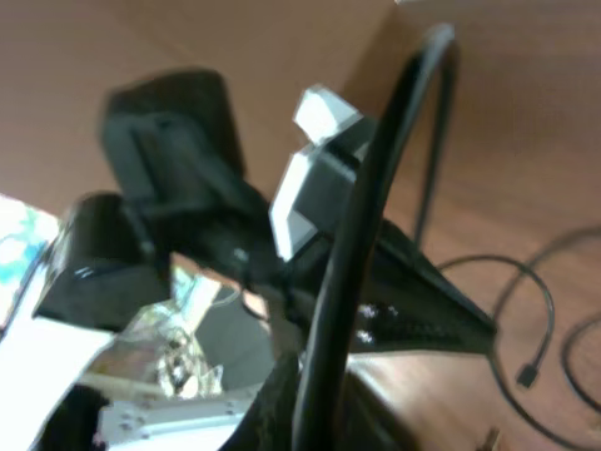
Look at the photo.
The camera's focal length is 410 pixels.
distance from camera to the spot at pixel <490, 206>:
22.9in
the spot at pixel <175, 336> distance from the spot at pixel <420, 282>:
103.4in
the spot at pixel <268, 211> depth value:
9.7in
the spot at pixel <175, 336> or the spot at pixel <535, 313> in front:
the spot at pixel <535, 313>
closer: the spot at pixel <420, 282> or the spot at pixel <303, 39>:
the spot at pixel <420, 282>
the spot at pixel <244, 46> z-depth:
33.9in
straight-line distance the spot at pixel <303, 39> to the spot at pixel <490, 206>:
22.9in
